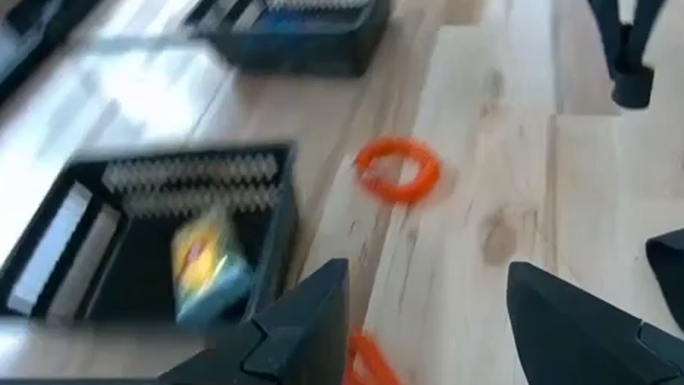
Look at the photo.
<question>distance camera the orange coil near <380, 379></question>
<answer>about 8.6 in</answer>
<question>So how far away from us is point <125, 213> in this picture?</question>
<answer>about 13.2 in</answer>
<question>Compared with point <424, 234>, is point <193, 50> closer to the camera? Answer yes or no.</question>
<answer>no</answer>
